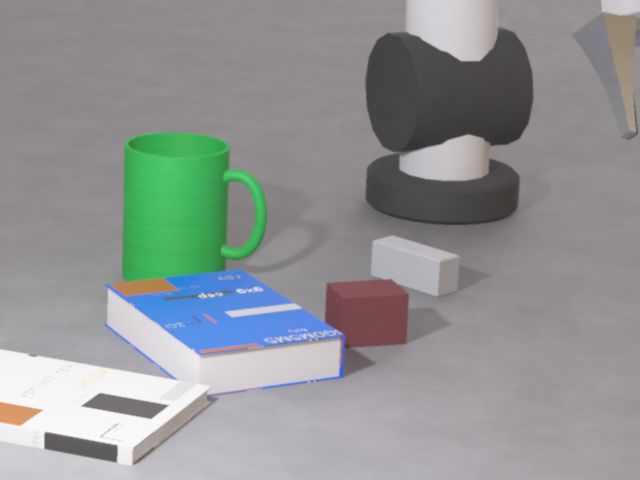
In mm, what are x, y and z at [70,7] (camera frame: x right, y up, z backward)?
(-335, 312, -2964)

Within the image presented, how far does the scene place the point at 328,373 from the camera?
161.2 centimetres

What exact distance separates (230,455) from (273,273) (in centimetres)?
40.9

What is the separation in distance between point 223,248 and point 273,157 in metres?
0.43

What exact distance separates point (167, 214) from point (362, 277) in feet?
0.60

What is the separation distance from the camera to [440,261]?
180.2cm

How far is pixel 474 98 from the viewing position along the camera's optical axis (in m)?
2.01

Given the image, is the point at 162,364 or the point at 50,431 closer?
the point at 50,431

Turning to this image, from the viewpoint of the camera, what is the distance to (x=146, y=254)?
5.881ft

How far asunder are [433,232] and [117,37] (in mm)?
900

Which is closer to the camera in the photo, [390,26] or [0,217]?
[0,217]

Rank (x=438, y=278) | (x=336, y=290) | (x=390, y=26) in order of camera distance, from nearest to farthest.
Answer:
1. (x=336, y=290)
2. (x=438, y=278)
3. (x=390, y=26)

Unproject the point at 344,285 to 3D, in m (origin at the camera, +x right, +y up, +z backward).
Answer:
(0.019, -0.035, -1.697)

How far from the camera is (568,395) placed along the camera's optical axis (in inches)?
63.06

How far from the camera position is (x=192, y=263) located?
5.882 ft

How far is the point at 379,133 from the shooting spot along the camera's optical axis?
6.759ft

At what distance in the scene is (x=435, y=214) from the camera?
2015 millimetres

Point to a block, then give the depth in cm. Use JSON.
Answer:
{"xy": [415, 266], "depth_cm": 182.1}
